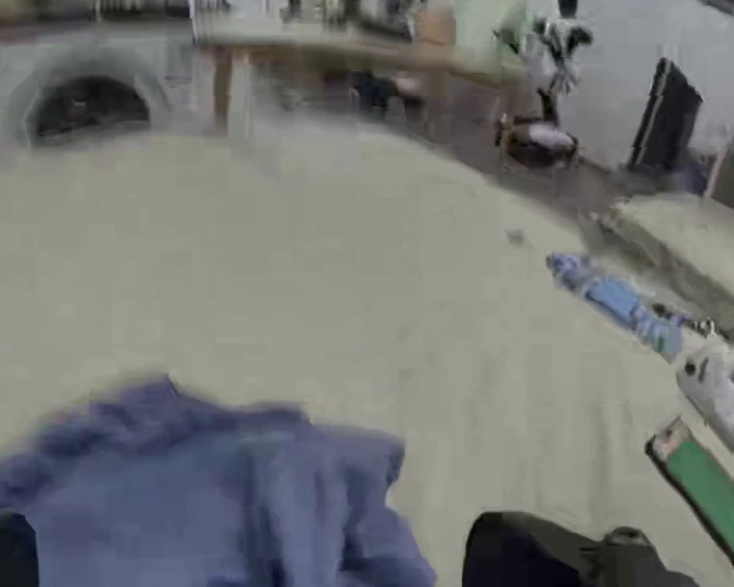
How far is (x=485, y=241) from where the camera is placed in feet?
2.147

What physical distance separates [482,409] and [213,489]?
0.231 m

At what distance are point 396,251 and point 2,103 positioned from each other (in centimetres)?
107.3

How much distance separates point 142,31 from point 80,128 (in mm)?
326

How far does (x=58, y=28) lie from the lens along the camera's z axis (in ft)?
2.733

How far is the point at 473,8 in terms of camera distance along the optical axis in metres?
4.464

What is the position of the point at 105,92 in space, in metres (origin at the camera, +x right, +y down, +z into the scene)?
(-0.685, -0.569, 1.034)

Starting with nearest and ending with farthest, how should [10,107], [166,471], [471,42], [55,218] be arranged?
1. [166,471]
2. [55,218]
3. [10,107]
4. [471,42]

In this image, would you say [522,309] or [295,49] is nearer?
[522,309]

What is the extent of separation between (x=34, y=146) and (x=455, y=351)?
119.7 cm

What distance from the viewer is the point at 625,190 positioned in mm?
3913

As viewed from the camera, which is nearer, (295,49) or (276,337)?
(276,337)

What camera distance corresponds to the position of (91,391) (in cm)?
28.1

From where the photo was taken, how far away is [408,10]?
144.74 inches

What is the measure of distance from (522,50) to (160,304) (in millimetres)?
4073

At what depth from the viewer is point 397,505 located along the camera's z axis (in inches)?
10.91

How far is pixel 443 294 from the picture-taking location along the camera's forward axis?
19.84 inches

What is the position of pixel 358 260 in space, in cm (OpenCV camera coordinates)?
(-0.9, -3.7, 52.2)

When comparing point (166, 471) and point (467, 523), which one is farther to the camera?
point (467, 523)

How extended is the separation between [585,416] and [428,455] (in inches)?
7.00

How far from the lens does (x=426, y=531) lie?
26.6 cm

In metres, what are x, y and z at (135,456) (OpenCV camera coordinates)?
(-0.129, 0.096, 0.228)

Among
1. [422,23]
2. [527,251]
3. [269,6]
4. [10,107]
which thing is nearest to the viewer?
[527,251]
